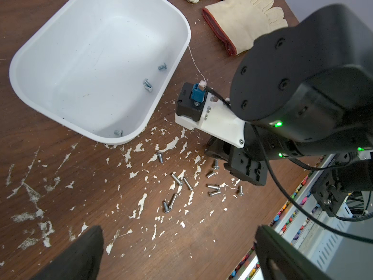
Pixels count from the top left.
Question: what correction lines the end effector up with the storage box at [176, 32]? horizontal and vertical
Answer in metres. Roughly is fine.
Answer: Left: 0.00 m, up: 0.12 m.

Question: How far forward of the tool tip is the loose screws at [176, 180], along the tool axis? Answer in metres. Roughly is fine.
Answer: 0.15 m.

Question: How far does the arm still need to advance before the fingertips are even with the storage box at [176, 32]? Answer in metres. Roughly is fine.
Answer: 0.27 m.

